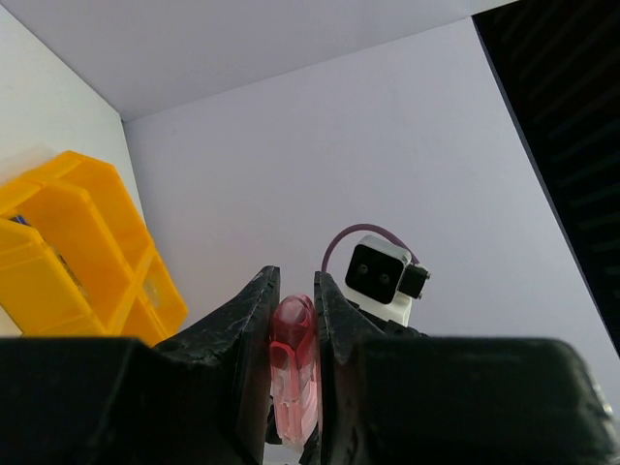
the tray seen at <73, 247> camera distance = 46.7 centimetres
nearer item, the point at <246, 228> vs the point at <611, 293> = The point at <246, 228>
distance between the point at <246, 228> and the tray seen at <73, 247> = 41.5 centimetres
depth at the point at <500, 178> = 85.4 centimetres
the point at <470, 63> camera distance = 90.1 centimetres
the point at <72, 160> camera depth = 51.9 centimetres
